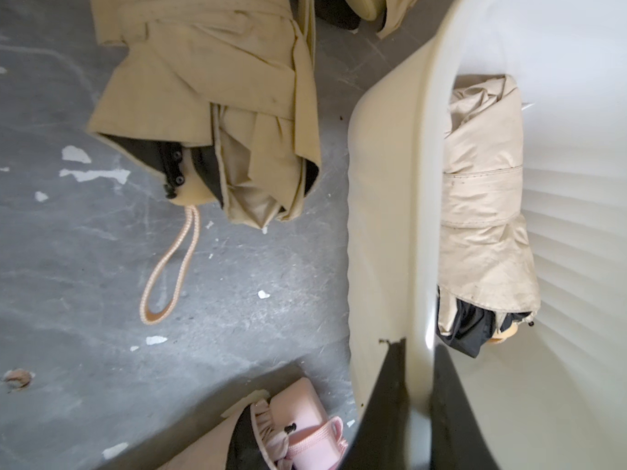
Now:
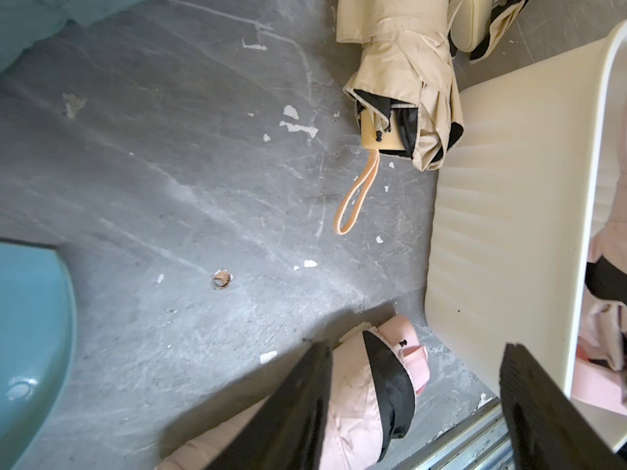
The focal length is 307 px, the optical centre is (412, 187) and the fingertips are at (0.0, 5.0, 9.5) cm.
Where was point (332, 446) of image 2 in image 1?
out of view
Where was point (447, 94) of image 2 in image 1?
[279, 113]
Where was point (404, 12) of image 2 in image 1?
out of view
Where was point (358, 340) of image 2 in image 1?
[228, 428]
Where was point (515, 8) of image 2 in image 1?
out of view
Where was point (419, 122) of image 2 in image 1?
[222, 167]
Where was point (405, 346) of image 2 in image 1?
[293, 432]
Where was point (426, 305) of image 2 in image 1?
[351, 356]
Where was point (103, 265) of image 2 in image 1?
out of view
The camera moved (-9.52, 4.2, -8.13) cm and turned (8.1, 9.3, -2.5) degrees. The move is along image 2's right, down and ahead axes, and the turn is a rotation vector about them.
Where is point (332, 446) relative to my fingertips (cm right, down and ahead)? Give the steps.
Match in image 1: out of view, so can't triangulate
Depth by eye ≈ 17.4 cm
Right of the camera ≈ -4.6 cm
Down from the camera ≈ 13.8 cm
Offset = (right, down, depth) - fingertips = (-4.6, 13.8, 17.4) - (0.0, 5.0, 9.5) = (-4.6, 8.8, 7.9) cm
Between the fingers? no
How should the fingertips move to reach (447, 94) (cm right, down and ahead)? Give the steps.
Match in image 1: (279, 113)
Lens distortion: small
Corrected for the turn = (279, 113) rotated by (-8.1, -9.3, 2.5) degrees = (222, 146)
Disparity in x = 222 - 447 = -225 px
Pixels from centre = 222 - 412 = -190 px
Depth = (focal length × move right - pixels from centre × move ahead) / disparity = (307 × (-9.52) - (-190) × (-8.13)) / (-225) = (-2922.64 - 1544.7) / (-225) = -4467.34 / (-225) = 19.9 cm
Right of the camera ≈ 2.2 cm
Down from the camera ≈ -5.6 cm
Offset = (right, down, depth) - fingertips = (2.2, -5.6, 19.9) - (0.0, 5.0, 9.5) = (2.2, -10.6, 10.4) cm
Between the fingers? no
